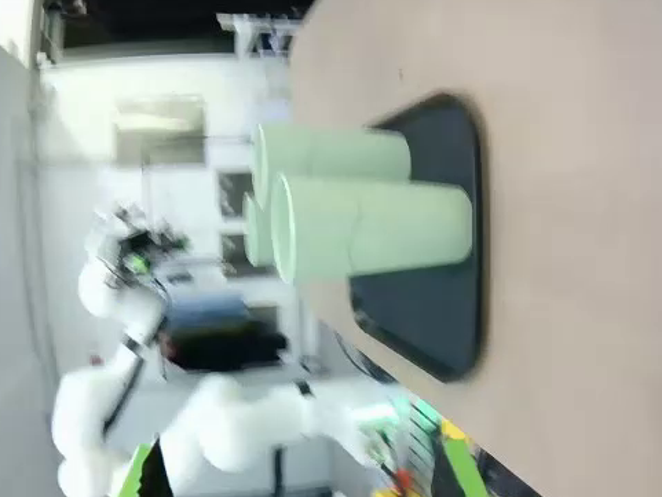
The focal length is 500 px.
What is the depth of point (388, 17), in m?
0.509
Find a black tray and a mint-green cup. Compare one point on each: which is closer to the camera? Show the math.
Black tray: pixel (423, 313), depth ~ 50.8 cm
Mint-green cup: pixel (337, 227), depth ~ 36.6 cm
Compare the depths: 36.6 < 50.8
Closer: mint-green cup
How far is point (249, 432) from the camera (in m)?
0.883
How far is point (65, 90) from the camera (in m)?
3.810
